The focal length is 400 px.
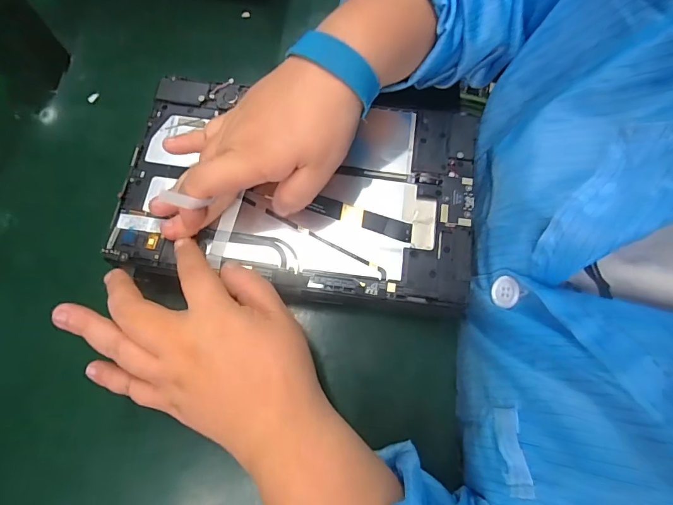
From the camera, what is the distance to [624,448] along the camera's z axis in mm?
156

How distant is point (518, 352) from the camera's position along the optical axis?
218 millimetres

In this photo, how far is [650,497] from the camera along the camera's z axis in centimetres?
14.2

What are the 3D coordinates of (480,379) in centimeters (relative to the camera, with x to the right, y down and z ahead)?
(8.6, 7.6, 23.8)

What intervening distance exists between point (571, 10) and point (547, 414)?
209mm

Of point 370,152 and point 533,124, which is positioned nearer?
point 533,124

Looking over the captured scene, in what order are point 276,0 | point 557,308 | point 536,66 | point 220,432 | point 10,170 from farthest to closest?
point 276,0, point 10,170, point 536,66, point 220,432, point 557,308

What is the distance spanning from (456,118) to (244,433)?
9.79 inches

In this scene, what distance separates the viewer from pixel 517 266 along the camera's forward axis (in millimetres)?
232

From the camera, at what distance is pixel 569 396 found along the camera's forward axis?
182mm

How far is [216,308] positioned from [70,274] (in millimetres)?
162

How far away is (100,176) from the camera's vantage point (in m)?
0.330

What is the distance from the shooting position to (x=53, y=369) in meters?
0.282

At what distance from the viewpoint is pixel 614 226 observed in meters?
0.172

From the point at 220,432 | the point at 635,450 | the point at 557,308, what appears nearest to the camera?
the point at 635,450

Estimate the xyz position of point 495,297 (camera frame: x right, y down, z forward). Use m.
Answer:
(0.097, 0.027, 0.244)

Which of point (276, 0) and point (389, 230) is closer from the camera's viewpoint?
point (389, 230)

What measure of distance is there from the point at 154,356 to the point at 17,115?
0.271m

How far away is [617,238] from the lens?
0.171 metres

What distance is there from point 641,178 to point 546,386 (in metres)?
0.101

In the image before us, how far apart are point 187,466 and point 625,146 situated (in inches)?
11.83

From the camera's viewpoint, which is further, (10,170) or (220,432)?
(10,170)

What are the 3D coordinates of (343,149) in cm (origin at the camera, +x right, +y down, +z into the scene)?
(0.4, -6.0, 23.6)
